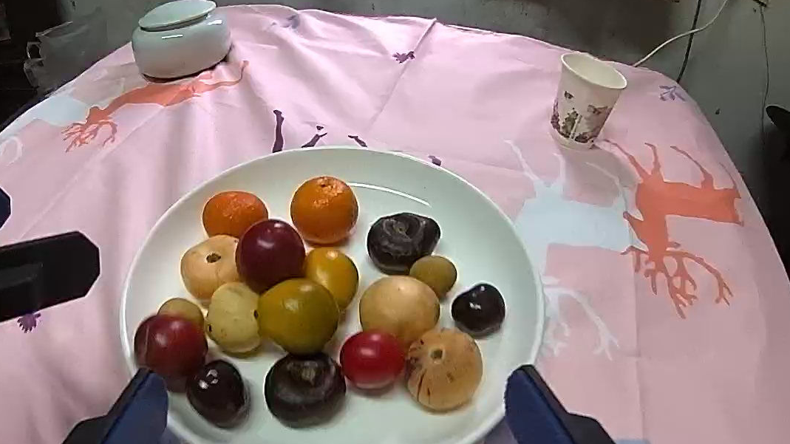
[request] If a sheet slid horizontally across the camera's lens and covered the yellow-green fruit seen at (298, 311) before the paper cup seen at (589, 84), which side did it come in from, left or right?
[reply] Left.
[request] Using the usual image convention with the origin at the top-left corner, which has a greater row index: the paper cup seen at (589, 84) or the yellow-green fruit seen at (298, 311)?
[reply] The yellow-green fruit.
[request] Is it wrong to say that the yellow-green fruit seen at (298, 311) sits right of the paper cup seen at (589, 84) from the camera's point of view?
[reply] Yes.
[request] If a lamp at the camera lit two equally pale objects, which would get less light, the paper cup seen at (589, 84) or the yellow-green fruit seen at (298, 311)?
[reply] The paper cup.
